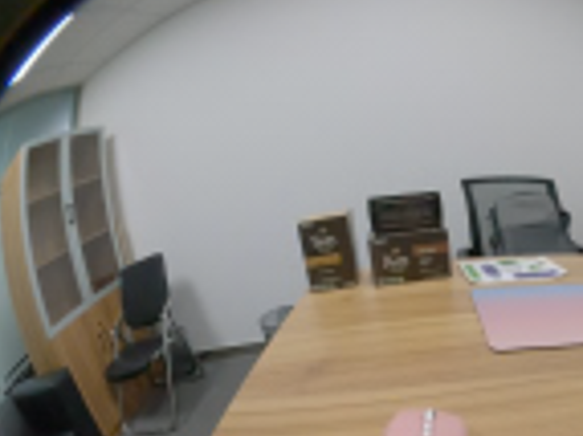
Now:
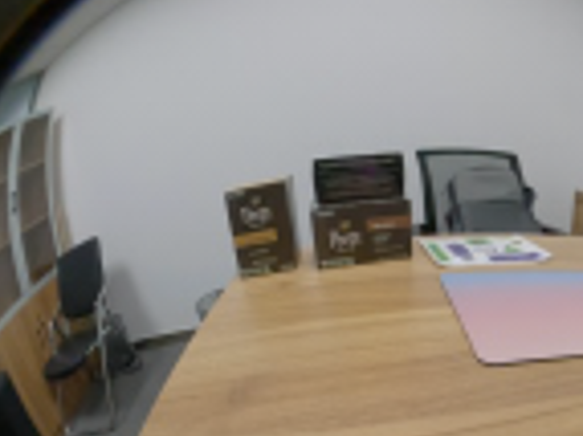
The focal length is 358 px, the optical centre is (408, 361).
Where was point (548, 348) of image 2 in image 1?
[545, 340]
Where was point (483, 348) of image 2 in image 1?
[494, 339]
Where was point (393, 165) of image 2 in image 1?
[432, 201]
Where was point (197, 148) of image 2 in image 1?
[257, 176]
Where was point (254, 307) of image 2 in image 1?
[324, 314]
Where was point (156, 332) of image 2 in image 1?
[219, 344]
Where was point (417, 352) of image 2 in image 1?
[446, 343]
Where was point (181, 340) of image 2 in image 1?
[246, 351]
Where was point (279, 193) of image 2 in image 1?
[341, 224]
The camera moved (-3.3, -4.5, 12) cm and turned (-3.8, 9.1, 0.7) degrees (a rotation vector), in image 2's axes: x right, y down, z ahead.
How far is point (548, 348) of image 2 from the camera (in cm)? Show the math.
Match in image 1: (545, 340)
Lens distortion: too large to triangulate
Depth ~ 33.4 cm
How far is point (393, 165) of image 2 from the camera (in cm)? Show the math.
Match in image 1: (432, 201)
Lens distortion: too large to triangulate
Depth ~ 46.7 cm
